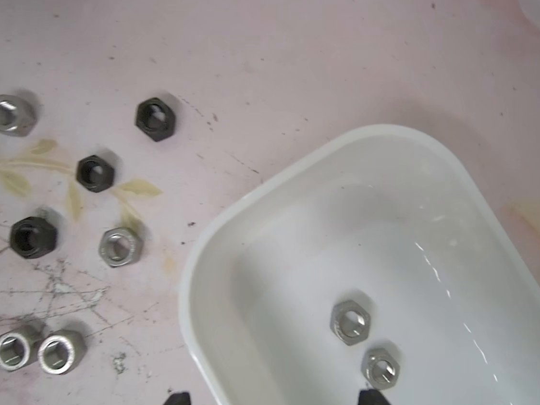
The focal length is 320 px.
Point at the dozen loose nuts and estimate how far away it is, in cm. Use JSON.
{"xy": [119, 246], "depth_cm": 22.8}
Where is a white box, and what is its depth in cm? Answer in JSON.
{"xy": [489, 317], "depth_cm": 20.4}
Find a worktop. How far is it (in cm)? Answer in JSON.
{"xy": [313, 42], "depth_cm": 24.0}
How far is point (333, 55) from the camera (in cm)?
24.0
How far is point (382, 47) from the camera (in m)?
0.24
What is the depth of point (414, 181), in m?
0.20
